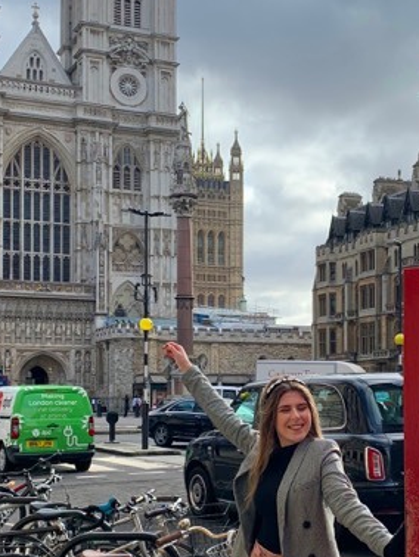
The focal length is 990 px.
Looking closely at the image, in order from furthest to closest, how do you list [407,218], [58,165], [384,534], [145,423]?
[58,165] > [407,218] > [145,423] > [384,534]

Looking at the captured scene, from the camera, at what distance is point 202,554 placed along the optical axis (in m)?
5.85

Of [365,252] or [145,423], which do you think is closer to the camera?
[145,423]

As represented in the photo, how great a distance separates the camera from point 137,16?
77.2 meters

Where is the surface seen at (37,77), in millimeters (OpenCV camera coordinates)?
(-12531, -14674, 75544)

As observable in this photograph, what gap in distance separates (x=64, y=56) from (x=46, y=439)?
6440 centimetres

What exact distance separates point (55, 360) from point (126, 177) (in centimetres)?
1474

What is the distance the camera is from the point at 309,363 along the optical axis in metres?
24.9

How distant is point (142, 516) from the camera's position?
6.55 m

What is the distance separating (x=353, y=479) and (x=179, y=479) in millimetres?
8936

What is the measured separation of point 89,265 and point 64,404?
52.8m

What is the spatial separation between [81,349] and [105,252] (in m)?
7.24

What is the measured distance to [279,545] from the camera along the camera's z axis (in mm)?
3351

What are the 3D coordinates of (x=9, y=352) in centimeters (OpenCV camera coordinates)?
(-1379, 523, 6953)

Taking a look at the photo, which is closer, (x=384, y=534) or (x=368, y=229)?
(x=384, y=534)

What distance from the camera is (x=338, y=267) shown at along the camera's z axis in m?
68.2

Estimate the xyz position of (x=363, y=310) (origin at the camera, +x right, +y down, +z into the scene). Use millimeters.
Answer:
(10049, 2070, 63996)

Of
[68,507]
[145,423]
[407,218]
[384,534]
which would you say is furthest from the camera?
[407,218]

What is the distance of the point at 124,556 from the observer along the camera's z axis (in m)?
4.93

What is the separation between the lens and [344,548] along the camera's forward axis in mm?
9837

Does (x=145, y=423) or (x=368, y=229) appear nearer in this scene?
(x=145, y=423)

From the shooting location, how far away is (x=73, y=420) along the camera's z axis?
1991 cm

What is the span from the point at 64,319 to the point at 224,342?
1219 cm
